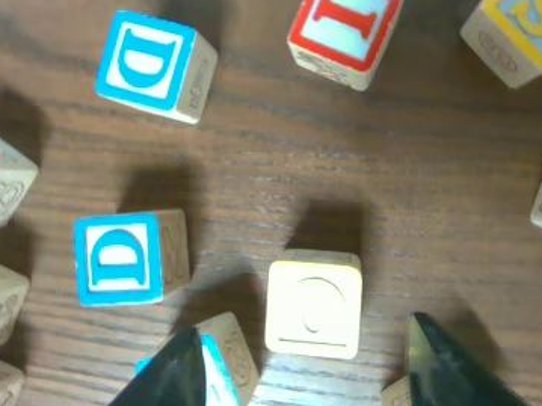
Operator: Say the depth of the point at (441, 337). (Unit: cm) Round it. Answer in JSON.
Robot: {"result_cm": 8}
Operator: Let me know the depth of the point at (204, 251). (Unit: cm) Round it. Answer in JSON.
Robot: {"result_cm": 20}
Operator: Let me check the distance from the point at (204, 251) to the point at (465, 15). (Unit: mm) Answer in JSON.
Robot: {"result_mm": 135}
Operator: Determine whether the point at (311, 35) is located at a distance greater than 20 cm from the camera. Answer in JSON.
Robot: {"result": false}
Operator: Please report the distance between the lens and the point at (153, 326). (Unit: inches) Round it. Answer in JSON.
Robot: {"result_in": 8}
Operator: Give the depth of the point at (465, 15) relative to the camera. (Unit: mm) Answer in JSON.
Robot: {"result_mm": 178}
